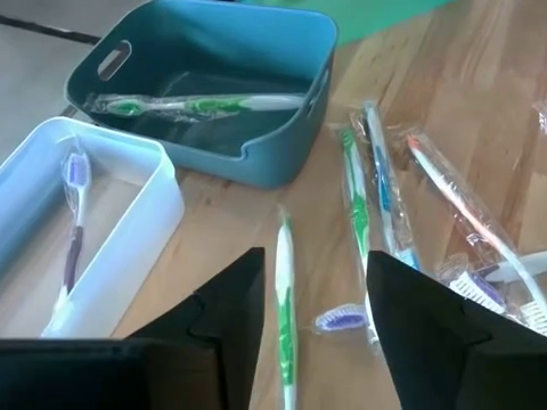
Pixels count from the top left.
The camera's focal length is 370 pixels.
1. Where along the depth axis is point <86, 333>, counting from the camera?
24 centimeters.
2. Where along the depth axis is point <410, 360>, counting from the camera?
8 centimeters.
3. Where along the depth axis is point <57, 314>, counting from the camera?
21 centimeters.
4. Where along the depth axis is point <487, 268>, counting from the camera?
24 centimeters.
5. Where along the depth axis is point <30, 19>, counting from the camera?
237 centimeters.
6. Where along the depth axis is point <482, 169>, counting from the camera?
29 centimeters.
